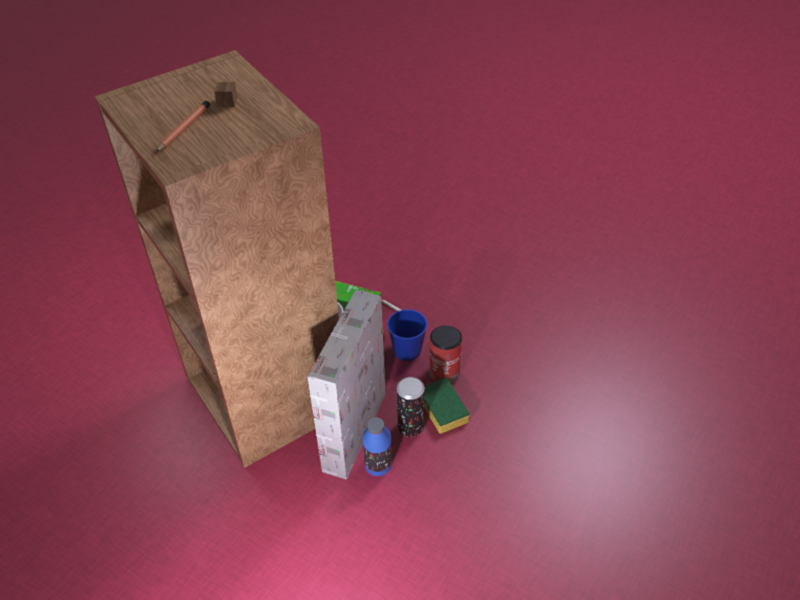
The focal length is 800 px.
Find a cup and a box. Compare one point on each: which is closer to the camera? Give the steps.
Cup: pixel (407, 328), depth ~ 176.8 cm
Box: pixel (348, 383), depth ~ 140.6 cm
Compare the depths: 140.6 < 176.8
Closer to the camera: box
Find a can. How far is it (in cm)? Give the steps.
Pixel: (445, 353)
Edge pixels: (444, 377), (446, 325)
Span in the image = sqrt((446 - 444)**2 + (377 - 325)**2) = 52 px
True span ~ 11.1 cm
Depth = focal length * true span / span in the image = 800 * 11.1 / 52 = 170.8 cm
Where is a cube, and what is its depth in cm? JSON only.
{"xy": [225, 94], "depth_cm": 118.9}
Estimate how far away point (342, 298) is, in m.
1.835
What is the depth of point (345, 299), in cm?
183.2
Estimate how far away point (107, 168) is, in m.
2.250
